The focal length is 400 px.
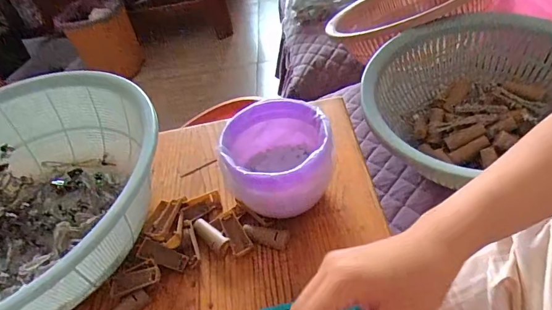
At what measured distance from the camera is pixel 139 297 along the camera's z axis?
0.377 meters

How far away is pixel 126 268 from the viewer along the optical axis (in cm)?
39.7

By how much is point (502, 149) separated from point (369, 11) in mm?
415

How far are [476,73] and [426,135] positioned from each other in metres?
0.126

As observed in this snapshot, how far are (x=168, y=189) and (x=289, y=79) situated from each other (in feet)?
1.452

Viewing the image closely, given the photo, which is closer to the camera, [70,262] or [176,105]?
[70,262]

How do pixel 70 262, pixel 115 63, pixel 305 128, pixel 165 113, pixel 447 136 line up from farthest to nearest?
pixel 165 113 → pixel 115 63 → pixel 447 136 → pixel 305 128 → pixel 70 262

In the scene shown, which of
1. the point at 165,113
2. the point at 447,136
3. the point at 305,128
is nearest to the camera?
the point at 305,128

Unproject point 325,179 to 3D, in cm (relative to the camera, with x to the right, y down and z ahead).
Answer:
(4.8, 2.4, 39.1)

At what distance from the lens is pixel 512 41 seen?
1.802ft

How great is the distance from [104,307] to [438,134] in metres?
0.446

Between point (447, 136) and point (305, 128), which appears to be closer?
point (305, 128)

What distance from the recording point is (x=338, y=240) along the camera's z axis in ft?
1.316

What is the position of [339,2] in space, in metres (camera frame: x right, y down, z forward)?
(0.136, -0.326, 0.856)

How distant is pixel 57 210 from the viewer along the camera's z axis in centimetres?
45.7

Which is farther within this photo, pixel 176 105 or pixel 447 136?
pixel 176 105

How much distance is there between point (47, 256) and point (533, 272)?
1.475ft

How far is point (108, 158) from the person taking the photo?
1.708 ft

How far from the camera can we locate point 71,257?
1.002ft

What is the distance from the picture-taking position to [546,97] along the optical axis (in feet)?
1.715

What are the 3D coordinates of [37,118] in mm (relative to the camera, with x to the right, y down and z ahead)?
(-304, -46, 513)

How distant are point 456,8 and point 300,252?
402mm

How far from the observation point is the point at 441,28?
1.850 feet
